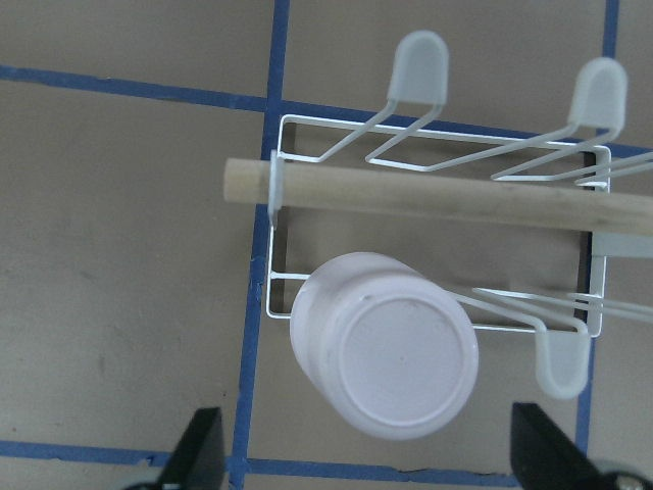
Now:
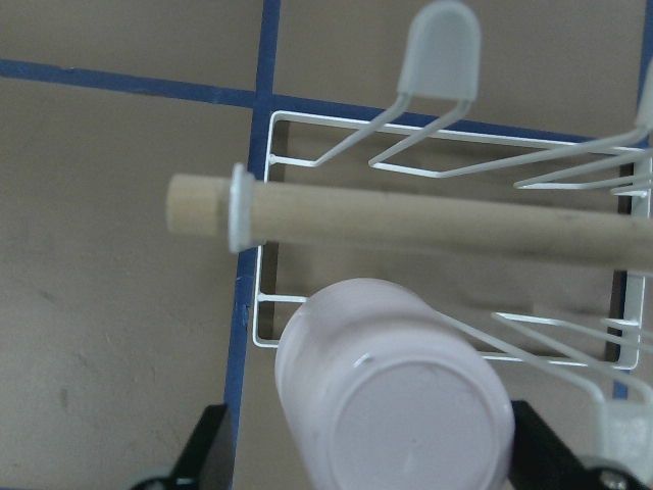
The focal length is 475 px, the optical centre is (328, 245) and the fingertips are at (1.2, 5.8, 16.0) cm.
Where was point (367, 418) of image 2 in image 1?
[367, 340]
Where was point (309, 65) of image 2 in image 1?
[313, 75]
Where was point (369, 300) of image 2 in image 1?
[367, 262]
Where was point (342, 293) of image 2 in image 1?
[345, 260]
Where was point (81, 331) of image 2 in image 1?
[116, 306]
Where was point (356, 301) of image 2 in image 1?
[357, 263]
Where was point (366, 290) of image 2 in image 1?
[365, 257]
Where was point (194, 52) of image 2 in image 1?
[213, 64]
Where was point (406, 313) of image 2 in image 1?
[396, 268]
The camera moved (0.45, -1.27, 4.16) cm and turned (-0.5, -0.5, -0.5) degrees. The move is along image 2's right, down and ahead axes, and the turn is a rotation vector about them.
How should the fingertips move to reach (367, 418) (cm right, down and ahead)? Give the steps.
Same point in image 1: (367, 340)
Lens distortion: small
Corrected for the turn = (367, 340) rotated by (0.5, 0.5, 0.5) degrees = (370, 336)
Parallax in y = 336 − 418 = -82 px
Pixels from centre = 336 − 245 = 91 px
Depth = (focal length × move down − pixels from centre × move ahead) / parallax = (475 × (-1.27) − 91 × 4.16) / (-82) = (-603.25 − 378.56) / (-82) = -981.81 / (-82) = 12.0 cm
Right of the camera = (x − centre x) × depth / focal length = (367 − 328) × 12.0 / 475 = 1.0 cm
Down from the camera = (y − centre y) × depth / focal length = (418 − 245) × 12.0 / 475 = 4.4 cm
Offset = (right, down, depth) − fingertips = (1.0, 4.4, 12.0) − (1.2, 5.8, 16.0) = (-0.2, -1.4, -4.0) cm
Is that point where the fingertips would close? no
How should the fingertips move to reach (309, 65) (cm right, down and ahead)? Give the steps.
Same point in image 1: (313, 75)
Lens distortion: small, but the point shifts too little to triangulate reliably
Estimated depth ≈ 27.4 cm
Right of the camera = (x − centre x) × depth / focal length = (309 − 328) × 27.4 / 475 = -1.1 cm
Down from the camera = (y − centre y) × depth / focal length = (65 − 245) × 27.4 / 475 = -10.4 cm
Offset = (right, down, depth) − fingertips = (-1.1, -10.4, 27.4) − (1.2, 5.8, 16.0) = (-2.3, -16.2, 11.4) cm
Is that point where the fingertips would close? no
